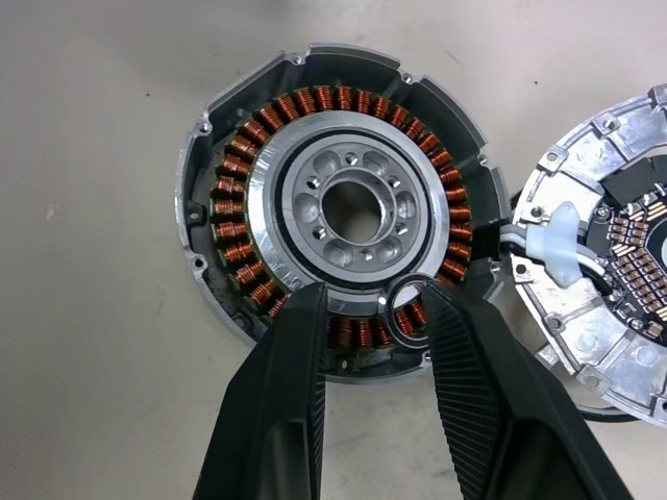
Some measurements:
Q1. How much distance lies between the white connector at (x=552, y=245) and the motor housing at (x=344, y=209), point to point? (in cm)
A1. 6.1 cm

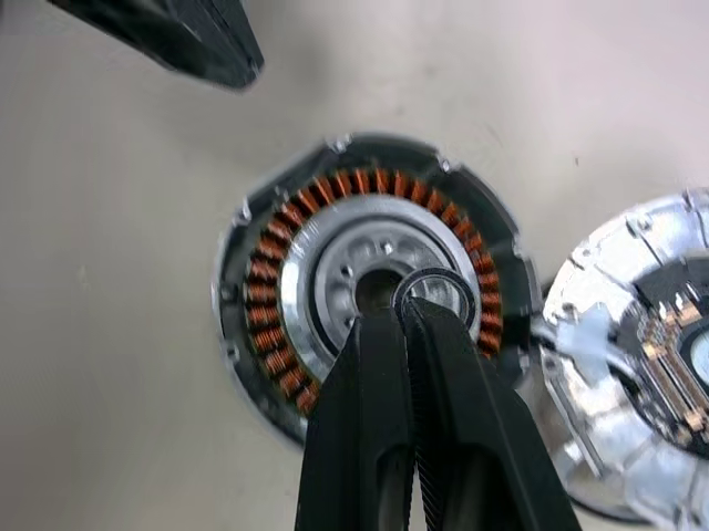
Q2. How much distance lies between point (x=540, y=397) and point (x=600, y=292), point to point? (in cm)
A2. 3.5 cm

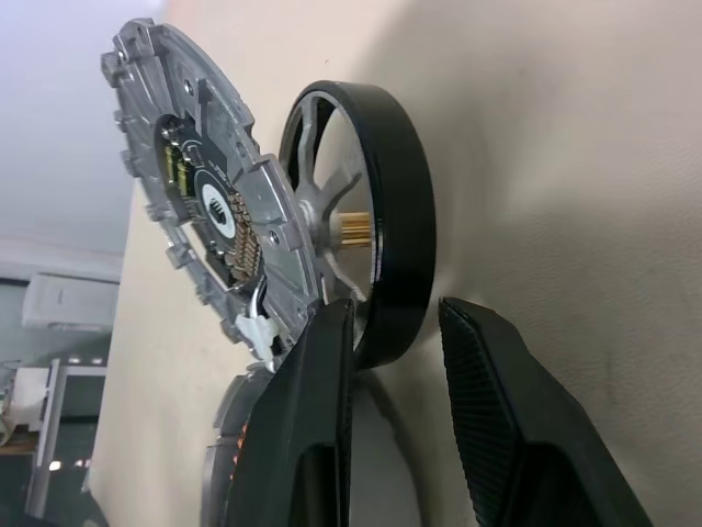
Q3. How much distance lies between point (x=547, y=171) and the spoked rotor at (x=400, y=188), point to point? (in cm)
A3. 3.1 cm

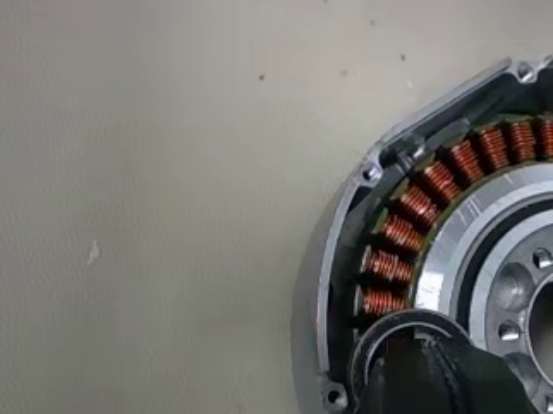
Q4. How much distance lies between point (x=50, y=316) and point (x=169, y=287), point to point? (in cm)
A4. 2.0 cm

